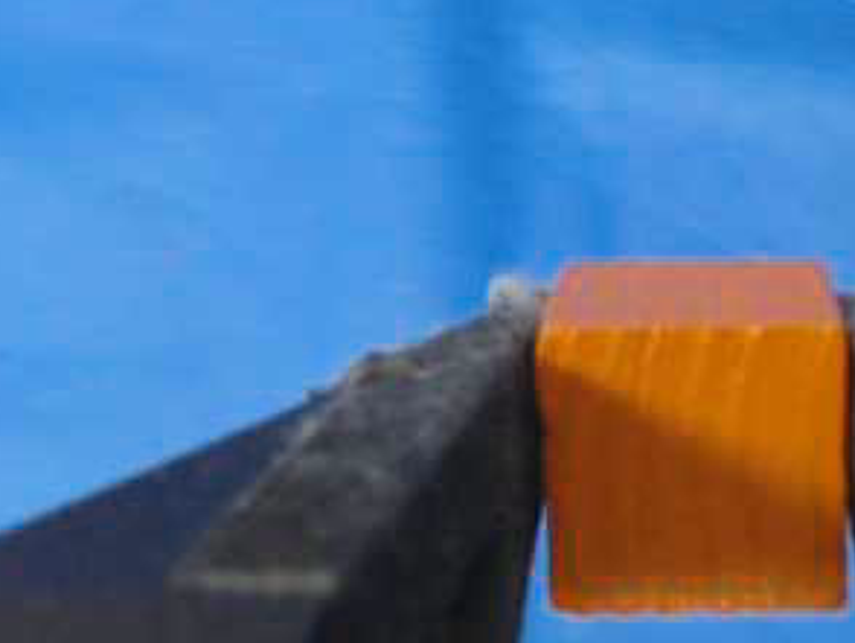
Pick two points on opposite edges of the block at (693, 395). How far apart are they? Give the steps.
Actual size: about 2.9 cm
Endpoints: (693, 263), (693, 612)
Apparent size = 612 - 263 = 349 px
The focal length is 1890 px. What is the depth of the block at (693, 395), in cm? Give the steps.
Depth = focal length * actual size / apparent size = 1890 * 2.9 / 349 = 15.7 cm
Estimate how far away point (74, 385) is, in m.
0.36
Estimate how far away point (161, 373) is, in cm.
35.6
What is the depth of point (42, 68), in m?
0.35
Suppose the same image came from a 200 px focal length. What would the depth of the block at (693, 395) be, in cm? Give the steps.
Depth = focal length * actual size / apparent size = 200 * 2.9 / 349 = 1.7 cm
